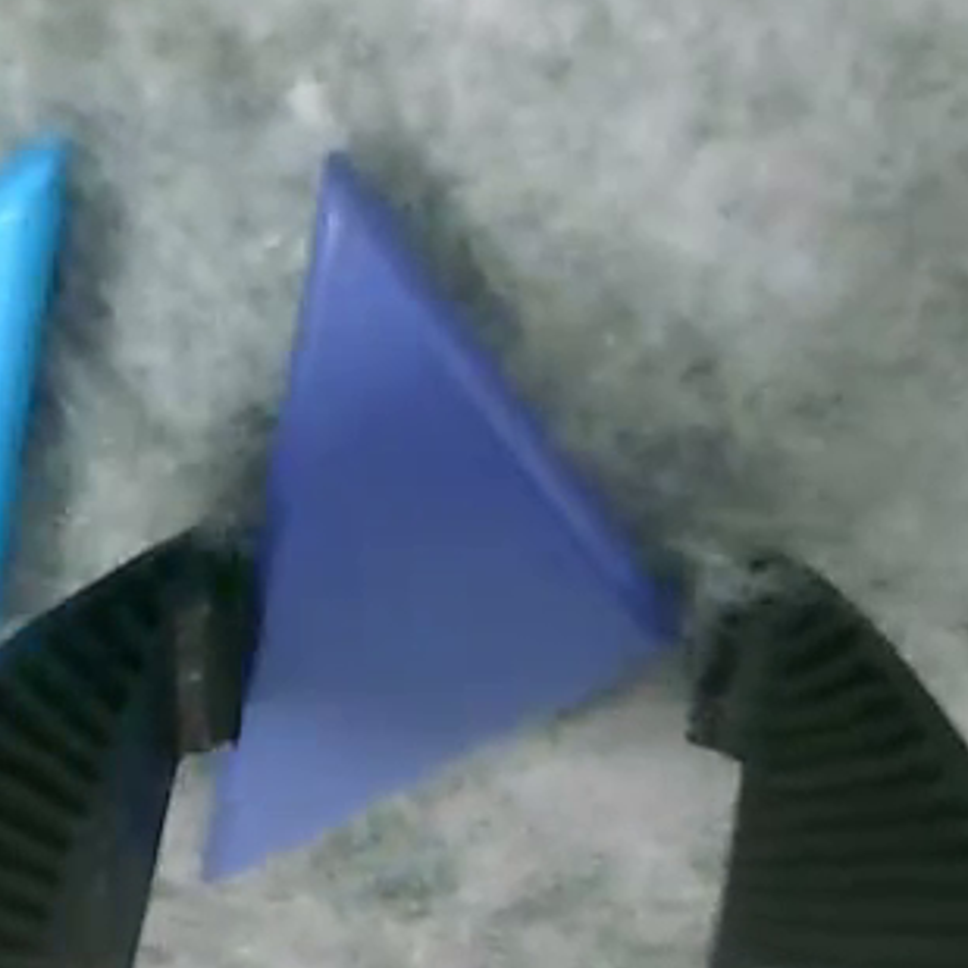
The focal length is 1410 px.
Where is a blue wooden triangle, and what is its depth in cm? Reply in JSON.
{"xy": [452, 593], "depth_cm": 11.3}
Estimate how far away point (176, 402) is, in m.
0.112
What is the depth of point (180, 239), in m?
0.105
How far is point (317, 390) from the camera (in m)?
0.105
